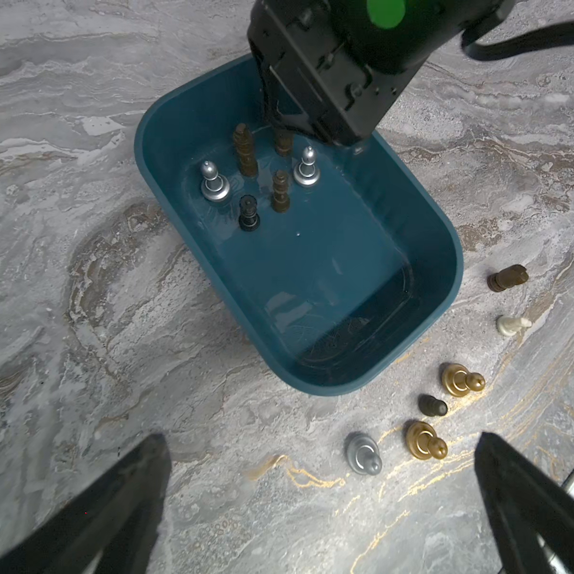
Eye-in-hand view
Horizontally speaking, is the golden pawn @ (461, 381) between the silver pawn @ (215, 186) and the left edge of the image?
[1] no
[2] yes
[1]
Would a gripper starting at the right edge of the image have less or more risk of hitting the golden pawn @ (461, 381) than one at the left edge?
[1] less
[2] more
[2]
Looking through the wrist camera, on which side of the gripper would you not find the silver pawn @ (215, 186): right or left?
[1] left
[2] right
[2]
